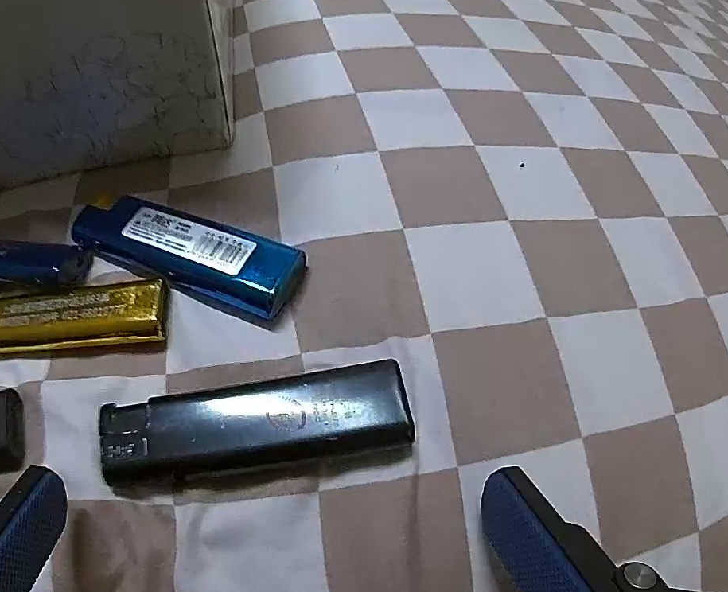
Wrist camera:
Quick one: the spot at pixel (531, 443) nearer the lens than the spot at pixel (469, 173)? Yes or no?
yes
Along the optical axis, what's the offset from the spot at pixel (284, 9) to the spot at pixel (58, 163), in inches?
-3.2 in
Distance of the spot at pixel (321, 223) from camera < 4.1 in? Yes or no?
no
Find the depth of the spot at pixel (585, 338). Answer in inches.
6.3 in
